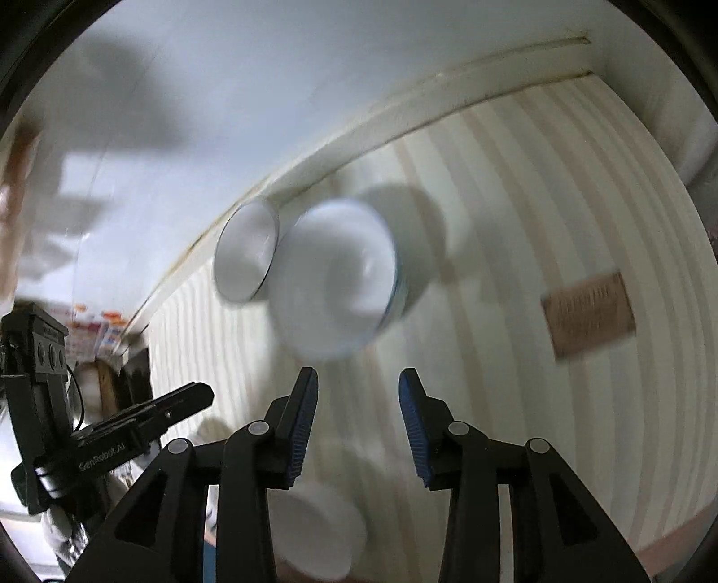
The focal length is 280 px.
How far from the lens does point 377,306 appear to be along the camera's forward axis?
232 mm

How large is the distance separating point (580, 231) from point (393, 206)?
0.160 metres

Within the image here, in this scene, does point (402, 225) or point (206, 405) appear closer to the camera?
point (206, 405)

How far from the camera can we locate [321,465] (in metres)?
0.245

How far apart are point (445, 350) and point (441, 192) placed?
12.8 centimetres

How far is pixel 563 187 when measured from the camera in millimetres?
158

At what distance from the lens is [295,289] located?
0.750ft

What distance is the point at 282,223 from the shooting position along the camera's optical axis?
0.306m

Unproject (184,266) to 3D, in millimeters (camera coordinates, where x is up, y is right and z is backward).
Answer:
(59, -273, -375)

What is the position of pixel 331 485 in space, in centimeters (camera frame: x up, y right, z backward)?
(-18.3, -2.7, -23.7)

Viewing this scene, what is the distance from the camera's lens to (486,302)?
187mm

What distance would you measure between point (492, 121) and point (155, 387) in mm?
778

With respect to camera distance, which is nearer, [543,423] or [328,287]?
[543,423]

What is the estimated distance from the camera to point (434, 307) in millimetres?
208

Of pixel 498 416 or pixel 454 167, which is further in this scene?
pixel 454 167

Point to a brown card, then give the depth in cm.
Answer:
[588, 310], 14.6 cm

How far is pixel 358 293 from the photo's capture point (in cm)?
24.4

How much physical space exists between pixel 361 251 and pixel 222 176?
0.166 m
